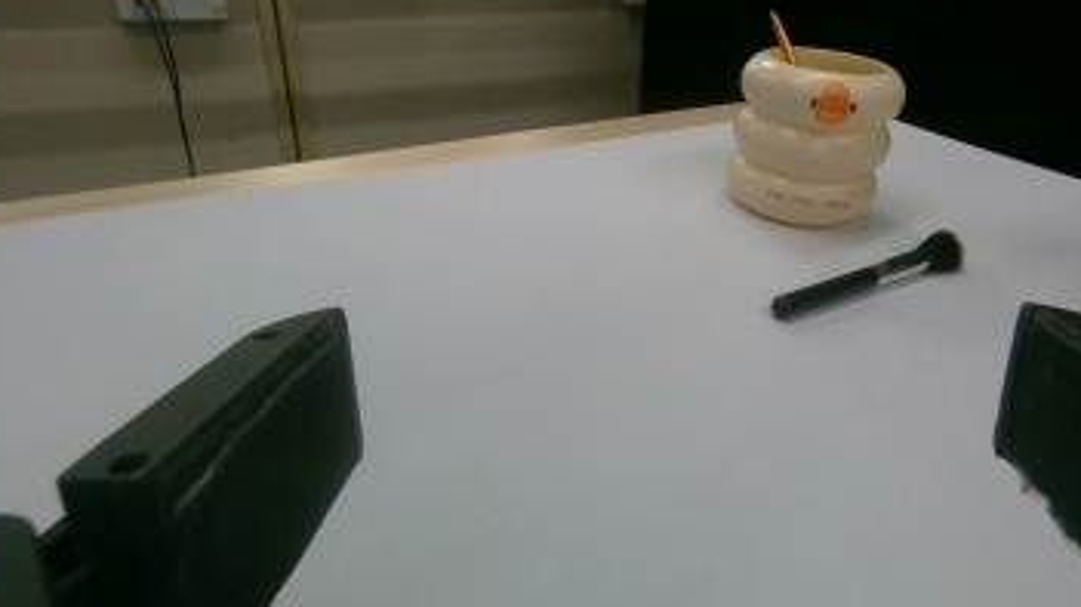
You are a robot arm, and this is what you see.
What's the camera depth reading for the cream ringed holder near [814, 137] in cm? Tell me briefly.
Depth: 40.7 cm.
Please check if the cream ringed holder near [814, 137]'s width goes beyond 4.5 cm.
yes
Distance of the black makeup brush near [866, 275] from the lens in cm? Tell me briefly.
Its depth is about 36.5 cm.
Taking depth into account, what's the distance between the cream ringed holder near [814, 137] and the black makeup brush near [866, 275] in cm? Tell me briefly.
approx 9.6 cm
